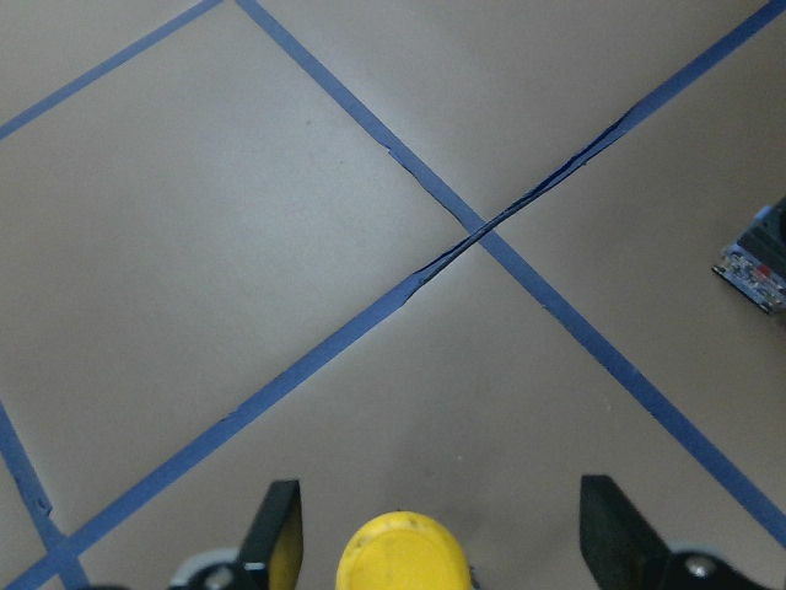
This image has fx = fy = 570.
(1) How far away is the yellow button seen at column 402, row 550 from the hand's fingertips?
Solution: 1.7cm
